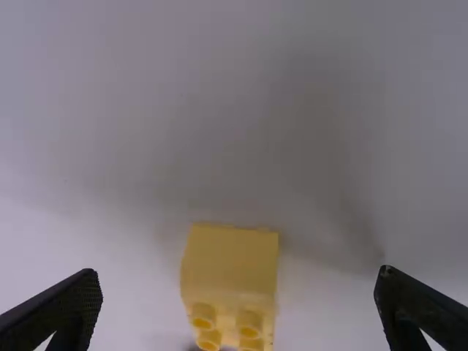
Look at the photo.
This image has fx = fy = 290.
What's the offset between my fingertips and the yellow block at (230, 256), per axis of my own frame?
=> Left by 0.2 cm / up by 0.8 cm / forward by 0.4 cm
